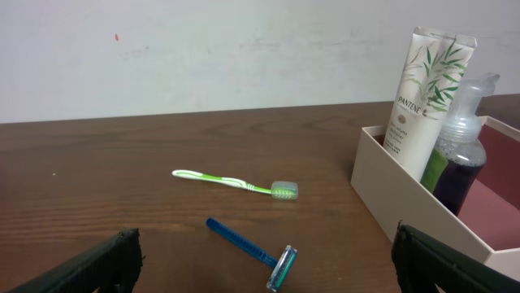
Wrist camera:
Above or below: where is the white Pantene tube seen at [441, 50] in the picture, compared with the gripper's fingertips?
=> above
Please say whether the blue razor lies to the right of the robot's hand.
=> yes
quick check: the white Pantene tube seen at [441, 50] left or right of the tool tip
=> right
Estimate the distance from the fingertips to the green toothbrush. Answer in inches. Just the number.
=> 10.3
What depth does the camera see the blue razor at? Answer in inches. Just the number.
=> 10.2
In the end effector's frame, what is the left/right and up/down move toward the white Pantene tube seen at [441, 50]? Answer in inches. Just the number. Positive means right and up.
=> 6.4, 1.9
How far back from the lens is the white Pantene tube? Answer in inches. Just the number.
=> 9.2
